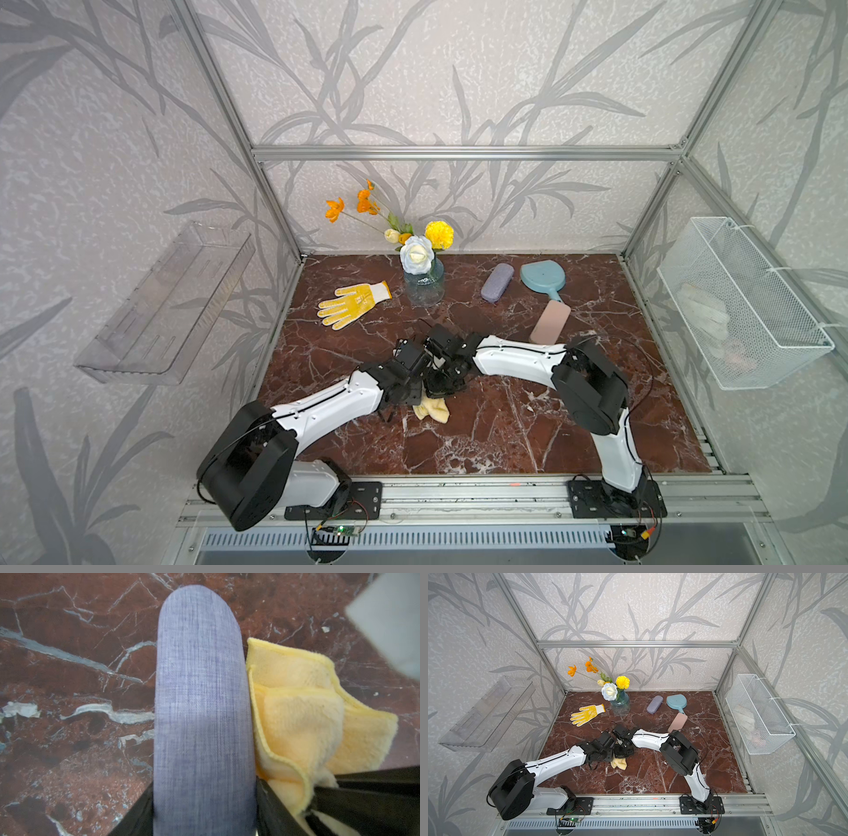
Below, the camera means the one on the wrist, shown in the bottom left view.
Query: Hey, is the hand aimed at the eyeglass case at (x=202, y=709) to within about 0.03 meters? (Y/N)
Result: N
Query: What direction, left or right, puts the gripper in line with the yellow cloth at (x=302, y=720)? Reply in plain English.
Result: To bring the tool in line with the yellow cloth at (x=302, y=720), nudge it right.
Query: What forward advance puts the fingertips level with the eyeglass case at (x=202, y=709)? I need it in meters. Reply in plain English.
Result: The fingertips would draw level with the eyeglass case at (x=202, y=709) after a forward move of 0.006 meters.
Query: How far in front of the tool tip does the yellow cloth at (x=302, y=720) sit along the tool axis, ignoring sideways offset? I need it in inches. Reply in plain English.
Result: The fingertips would draw level with the yellow cloth at (x=302, y=720) after a forward move of 0.4 inches.
